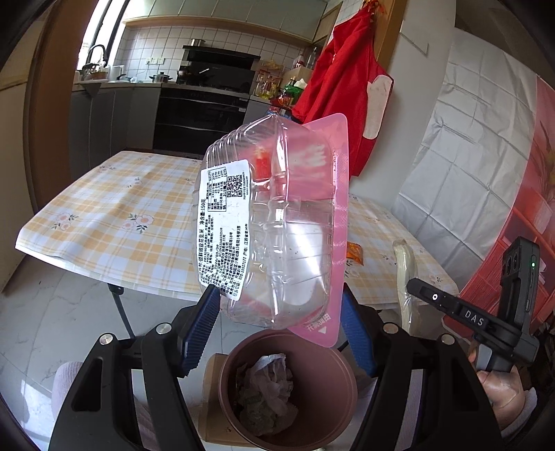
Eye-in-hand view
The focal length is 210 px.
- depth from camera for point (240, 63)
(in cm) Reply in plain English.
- 185.8cm or so.
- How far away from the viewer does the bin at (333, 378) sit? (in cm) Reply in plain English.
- Its depth is about 36.5cm.
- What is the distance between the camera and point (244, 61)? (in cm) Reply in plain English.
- Point (244, 61) sits about 185.2cm away.
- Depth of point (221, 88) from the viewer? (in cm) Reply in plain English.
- It's about 193.0cm away.
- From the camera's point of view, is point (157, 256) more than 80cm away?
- No.
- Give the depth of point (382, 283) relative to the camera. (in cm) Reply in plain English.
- Estimated at 43.2cm.
